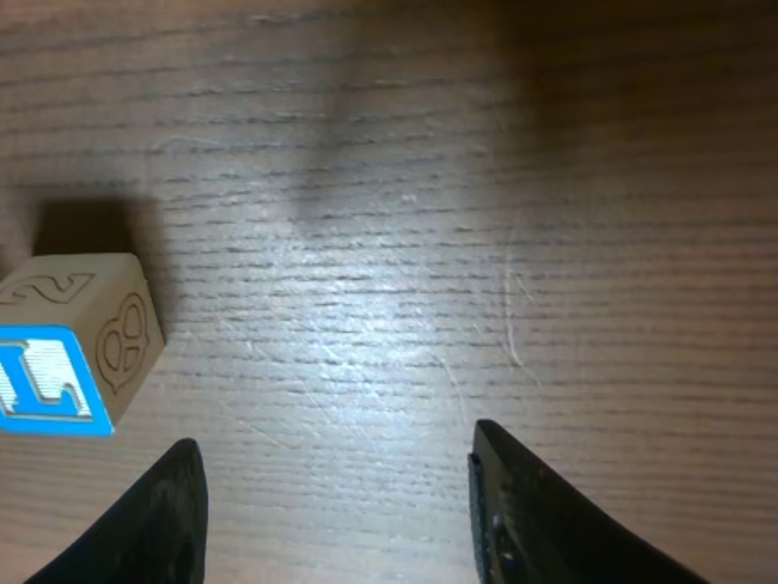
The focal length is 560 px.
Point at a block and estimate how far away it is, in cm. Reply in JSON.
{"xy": [57, 338], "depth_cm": 11.0}
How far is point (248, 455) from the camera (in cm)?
16.4
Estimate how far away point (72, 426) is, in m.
0.12
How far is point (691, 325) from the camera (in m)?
0.12
